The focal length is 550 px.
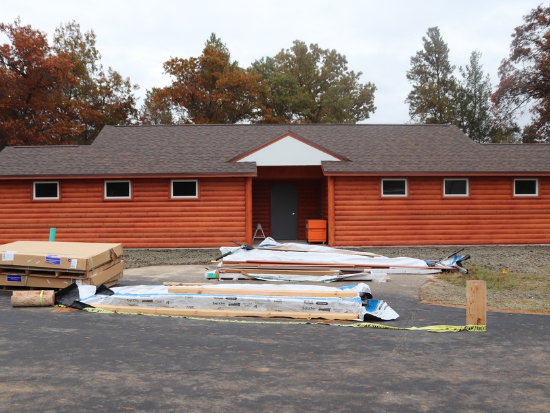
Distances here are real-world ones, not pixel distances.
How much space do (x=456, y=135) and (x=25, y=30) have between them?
26807 millimetres

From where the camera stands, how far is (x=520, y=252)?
15.8 m

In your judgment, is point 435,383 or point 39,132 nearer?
point 435,383

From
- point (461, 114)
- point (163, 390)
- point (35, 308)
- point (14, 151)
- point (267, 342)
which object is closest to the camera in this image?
point (163, 390)

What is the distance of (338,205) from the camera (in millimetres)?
18049

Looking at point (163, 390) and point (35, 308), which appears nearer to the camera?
point (163, 390)

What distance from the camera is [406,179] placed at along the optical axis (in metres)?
18.2

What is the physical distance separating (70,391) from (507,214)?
16.8m

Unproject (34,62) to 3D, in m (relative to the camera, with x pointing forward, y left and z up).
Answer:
(33.12, 14.58, 8.71)

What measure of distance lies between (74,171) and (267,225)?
7187 mm

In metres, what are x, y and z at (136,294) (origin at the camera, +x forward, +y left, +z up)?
(8.37, 2.11, -1.34)

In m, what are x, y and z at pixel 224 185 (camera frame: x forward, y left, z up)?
(17.87, 1.65, 0.69)

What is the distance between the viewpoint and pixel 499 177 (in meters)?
18.4

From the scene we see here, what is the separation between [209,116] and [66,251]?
2841cm

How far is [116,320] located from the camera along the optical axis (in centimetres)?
728

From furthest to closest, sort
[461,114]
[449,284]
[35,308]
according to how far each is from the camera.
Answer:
[461,114] → [449,284] → [35,308]

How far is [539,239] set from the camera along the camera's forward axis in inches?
726

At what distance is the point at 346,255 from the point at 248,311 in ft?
16.8

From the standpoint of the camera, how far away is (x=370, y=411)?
4127 millimetres

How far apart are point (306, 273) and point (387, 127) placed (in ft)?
42.0

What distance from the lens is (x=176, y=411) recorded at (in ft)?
13.4

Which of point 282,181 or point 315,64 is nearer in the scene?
point 282,181

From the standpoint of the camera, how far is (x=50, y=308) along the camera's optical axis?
26.8 ft
